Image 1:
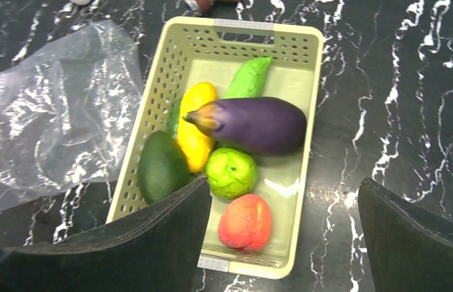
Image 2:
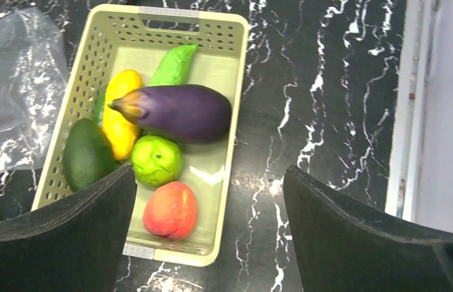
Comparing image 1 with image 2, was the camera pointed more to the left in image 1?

yes

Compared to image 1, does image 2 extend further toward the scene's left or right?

right

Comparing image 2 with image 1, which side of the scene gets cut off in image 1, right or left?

right

